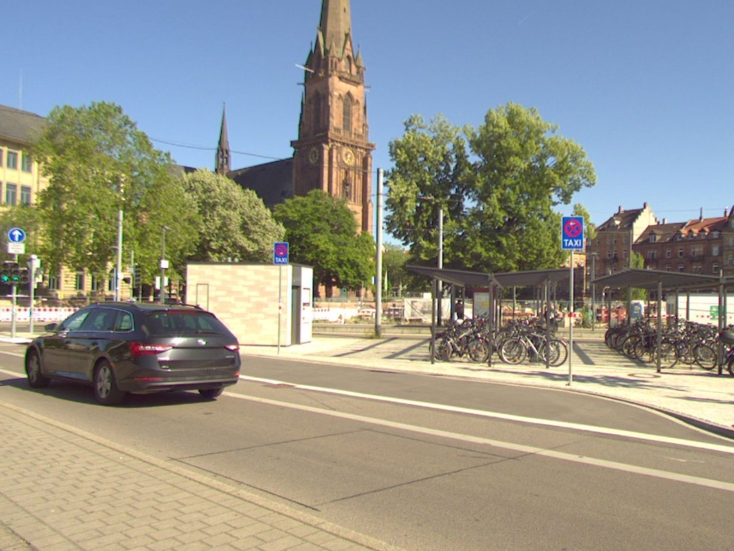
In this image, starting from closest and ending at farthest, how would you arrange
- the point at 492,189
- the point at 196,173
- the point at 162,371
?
1. the point at 162,371
2. the point at 492,189
3. the point at 196,173

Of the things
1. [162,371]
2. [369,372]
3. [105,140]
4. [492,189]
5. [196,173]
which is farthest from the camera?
[196,173]

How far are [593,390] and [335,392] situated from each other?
469cm

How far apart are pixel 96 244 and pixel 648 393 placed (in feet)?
198

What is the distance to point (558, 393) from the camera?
10.8m

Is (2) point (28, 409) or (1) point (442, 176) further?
(1) point (442, 176)

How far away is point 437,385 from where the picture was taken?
12336 millimetres

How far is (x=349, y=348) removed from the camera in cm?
2364

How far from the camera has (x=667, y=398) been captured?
10.5m

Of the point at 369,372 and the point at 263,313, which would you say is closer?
the point at 369,372

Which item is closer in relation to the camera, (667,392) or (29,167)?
(667,392)

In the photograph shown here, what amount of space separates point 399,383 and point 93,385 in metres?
5.36

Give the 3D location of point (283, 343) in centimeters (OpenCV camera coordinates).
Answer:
(-280, 228, 2252)

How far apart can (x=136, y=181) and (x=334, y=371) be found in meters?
54.9

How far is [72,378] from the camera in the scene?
10.2 meters

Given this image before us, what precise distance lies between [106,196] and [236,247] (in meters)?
14.1

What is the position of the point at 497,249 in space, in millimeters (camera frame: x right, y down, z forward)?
(13048, -2523, 62934)

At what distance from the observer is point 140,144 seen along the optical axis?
6831 cm

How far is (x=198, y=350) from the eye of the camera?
953 cm

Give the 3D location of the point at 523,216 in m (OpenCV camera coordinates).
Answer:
(14.11, -5.14, 56.23)

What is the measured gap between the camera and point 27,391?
11.5 meters

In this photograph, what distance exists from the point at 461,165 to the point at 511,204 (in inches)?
386

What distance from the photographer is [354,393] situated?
11497mm
